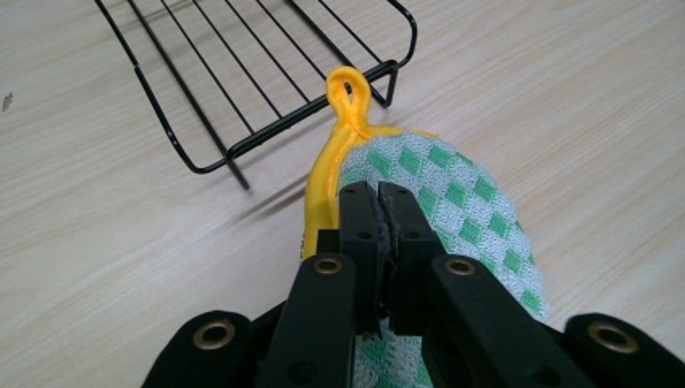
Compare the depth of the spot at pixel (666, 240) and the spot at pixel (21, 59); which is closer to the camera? The spot at pixel (666, 240)
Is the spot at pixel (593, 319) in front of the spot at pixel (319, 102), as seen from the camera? Yes
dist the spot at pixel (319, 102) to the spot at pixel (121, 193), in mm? 135 mm
